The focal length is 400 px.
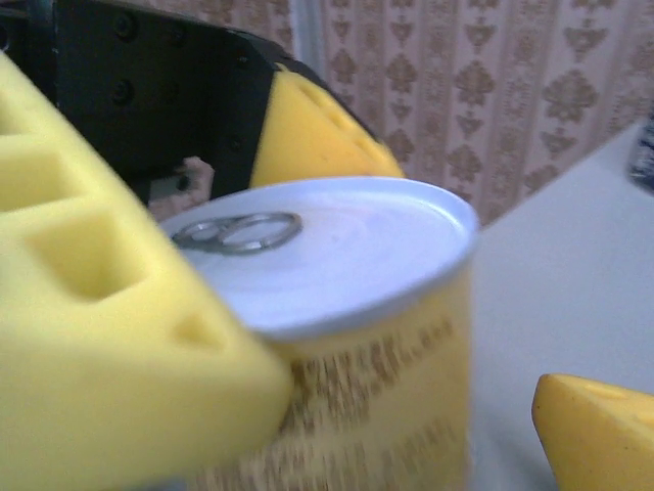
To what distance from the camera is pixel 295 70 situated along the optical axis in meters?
0.123

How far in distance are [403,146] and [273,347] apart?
0.774 m

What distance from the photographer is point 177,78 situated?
11.0 cm

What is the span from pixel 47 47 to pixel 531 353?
160 millimetres

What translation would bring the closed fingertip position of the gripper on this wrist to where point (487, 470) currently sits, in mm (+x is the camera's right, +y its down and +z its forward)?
(41, 25, 13)

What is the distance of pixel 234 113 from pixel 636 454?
0.126 m

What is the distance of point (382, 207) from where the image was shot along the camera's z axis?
92mm

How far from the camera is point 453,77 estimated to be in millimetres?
642

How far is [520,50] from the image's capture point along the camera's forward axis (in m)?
0.553

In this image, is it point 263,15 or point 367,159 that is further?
point 263,15

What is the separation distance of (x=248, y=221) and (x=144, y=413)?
0.180 feet

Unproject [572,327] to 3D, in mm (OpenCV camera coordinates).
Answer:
(89, 30, 145)

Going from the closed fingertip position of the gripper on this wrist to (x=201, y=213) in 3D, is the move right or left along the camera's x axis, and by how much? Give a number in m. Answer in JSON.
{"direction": "left", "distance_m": 0.034}

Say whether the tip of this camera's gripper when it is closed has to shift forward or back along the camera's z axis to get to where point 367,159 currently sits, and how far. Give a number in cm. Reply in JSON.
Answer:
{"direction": "forward", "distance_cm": 2.1}

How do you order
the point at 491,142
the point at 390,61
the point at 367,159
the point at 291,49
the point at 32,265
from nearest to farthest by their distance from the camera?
the point at 32,265 → the point at 367,159 → the point at 491,142 → the point at 390,61 → the point at 291,49

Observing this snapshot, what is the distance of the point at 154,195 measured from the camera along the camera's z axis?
128mm

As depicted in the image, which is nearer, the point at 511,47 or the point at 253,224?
the point at 253,224

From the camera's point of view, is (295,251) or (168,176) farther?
(168,176)

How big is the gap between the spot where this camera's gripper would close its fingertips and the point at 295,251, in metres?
0.039

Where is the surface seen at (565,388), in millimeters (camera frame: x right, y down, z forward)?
(49, 30, 82)

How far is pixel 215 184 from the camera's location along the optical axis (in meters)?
0.136

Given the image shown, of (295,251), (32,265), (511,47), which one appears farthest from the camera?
(511,47)

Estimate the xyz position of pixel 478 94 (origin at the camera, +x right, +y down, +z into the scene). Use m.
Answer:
(0.234, -0.237, 0.625)

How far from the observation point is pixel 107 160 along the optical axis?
0.104 meters

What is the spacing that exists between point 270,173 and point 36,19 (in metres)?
0.066

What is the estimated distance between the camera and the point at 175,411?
0.042 meters

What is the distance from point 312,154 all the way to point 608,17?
0.542m
